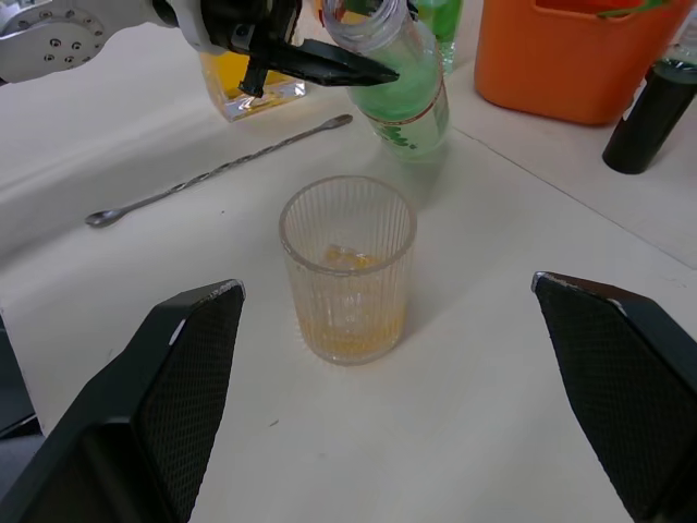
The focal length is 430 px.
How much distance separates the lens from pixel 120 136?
16.27 inches

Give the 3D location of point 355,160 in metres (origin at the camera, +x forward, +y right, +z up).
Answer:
(0.385, 0.010, 0.084)

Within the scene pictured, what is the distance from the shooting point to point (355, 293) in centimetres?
21.1

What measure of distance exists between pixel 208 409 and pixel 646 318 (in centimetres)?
7.8

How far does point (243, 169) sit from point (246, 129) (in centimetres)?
6.2

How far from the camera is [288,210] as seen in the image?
0.727 feet

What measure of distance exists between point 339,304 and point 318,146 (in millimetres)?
221

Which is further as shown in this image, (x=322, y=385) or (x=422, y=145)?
(x=422, y=145)

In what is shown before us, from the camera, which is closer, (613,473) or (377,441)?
(613,473)

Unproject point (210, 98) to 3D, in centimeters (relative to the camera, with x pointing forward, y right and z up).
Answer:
(44.7, -14.1, 16.3)

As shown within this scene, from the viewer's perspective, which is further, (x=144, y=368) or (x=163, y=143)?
(x=163, y=143)

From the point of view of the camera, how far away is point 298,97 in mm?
453

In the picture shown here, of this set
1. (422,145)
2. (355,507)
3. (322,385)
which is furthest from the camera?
(422,145)

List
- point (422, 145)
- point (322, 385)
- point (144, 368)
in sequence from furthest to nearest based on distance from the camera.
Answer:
point (422, 145) > point (322, 385) > point (144, 368)

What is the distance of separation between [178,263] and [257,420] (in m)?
0.134

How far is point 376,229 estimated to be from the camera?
0.801 ft

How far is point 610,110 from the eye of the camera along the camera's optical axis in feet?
1.308

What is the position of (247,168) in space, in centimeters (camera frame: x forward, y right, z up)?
(38.1, -8.6, 7.6)

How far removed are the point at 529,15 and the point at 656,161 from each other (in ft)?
0.562

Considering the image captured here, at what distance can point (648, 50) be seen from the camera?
35.1cm

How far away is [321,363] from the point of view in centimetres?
26.4

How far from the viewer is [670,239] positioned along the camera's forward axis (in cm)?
31.9

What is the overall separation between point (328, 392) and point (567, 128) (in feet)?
1.135
